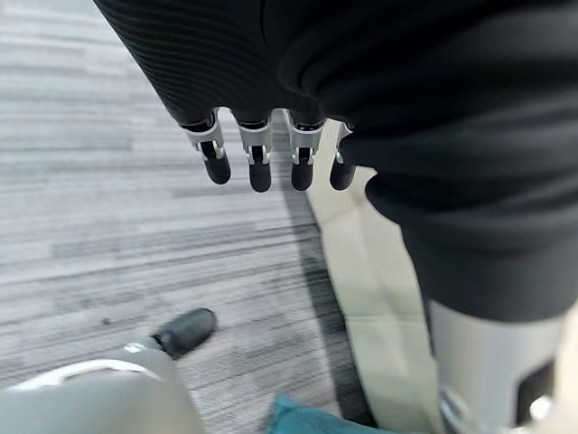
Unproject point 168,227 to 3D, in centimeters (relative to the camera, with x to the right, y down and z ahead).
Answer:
(-27.9, -1.3, 62.3)

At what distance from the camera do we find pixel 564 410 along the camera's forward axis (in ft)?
0.61

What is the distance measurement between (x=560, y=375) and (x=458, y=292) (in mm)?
204

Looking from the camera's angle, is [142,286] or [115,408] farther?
[142,286]

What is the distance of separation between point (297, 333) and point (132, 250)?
38.9 cm

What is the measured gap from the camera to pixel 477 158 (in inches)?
1.87

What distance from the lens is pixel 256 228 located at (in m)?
0.69

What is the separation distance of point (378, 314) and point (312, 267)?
0.712ft

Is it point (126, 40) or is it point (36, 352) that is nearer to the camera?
point (126, 40)

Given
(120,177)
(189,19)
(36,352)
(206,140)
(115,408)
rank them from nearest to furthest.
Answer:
(189,19) → (206,140) → (115,408) → (36,352) → (120,177)

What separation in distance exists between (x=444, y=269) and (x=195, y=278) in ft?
1.96

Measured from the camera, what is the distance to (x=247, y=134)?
15.7 centimetres

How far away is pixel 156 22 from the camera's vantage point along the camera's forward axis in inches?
2.56

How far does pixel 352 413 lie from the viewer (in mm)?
594

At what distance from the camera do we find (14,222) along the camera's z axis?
53.8 centimetres

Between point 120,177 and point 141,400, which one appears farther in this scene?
point 120,177

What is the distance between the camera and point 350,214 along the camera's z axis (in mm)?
575

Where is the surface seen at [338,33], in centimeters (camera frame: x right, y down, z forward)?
(0.8, -3.7, 5.2)

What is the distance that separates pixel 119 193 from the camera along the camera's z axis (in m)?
0.62

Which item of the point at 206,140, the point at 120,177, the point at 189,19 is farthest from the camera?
the point at 120,177

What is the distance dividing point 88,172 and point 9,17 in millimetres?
523

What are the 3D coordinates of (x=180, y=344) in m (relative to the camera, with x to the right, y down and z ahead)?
(-0.209, 0.201, 0.514)

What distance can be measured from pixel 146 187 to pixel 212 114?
0.61m
